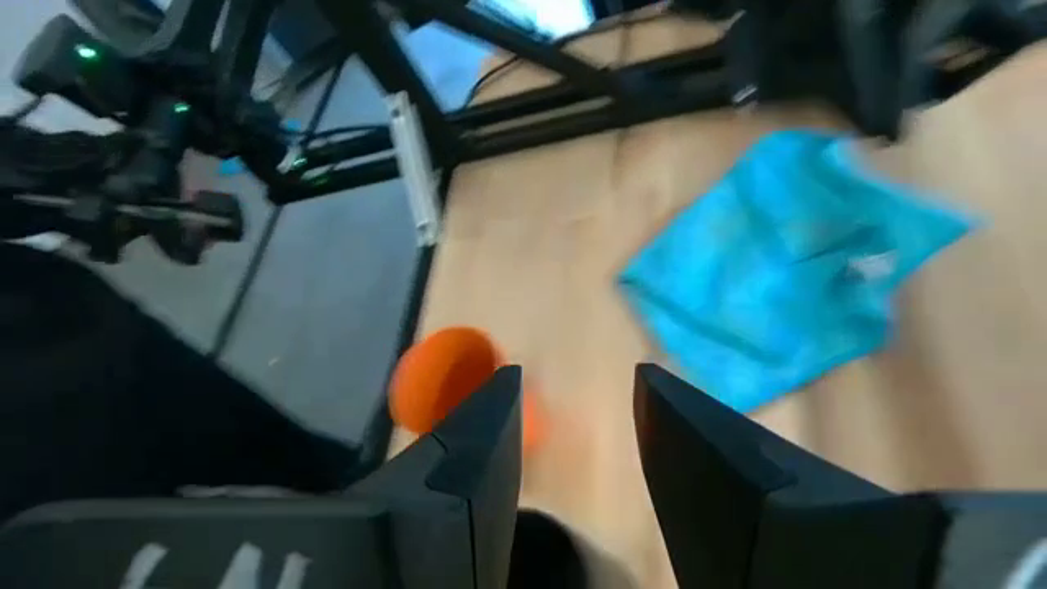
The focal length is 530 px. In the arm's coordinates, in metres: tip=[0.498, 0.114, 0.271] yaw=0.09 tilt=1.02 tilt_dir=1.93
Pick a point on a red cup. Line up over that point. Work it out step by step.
Red cup: at (450, 377)
Where the gripper would land: (732, 569)
Error right in the image ≈ -0.152 m
Error up in the image ≈ 0.115 m
Image right, in the arm's axes = (cos(yaw), sin(yaw)) = (cos(0.09), sin(0.09)) = (0.996, 0.090)
Image up, in the arm's axes = (-sin(yaw), cos(yaw)) = (-0.090, 0.996)
Move = error right × image right + error up × image up = -0.152 × (0.996, 0.090) + 0.115 × (-0.090, 0.996) = (-0.162, 0.101) m
Target = tip + move = (0.498, 0.114) + (-0.162, 0.101) = (0.336, 0.215) m
Length of the move = √((-0.162)² + 0.101²) = 0.191 m
Lined up before moving (within 0.02 m)? 0.191 ≥ 0.02, so no
